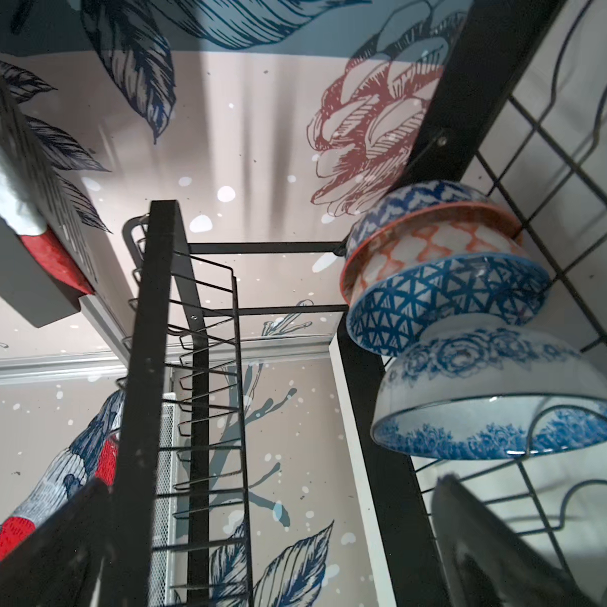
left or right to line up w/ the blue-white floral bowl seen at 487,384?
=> Right
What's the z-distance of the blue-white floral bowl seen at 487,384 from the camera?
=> 14.1 centimeters
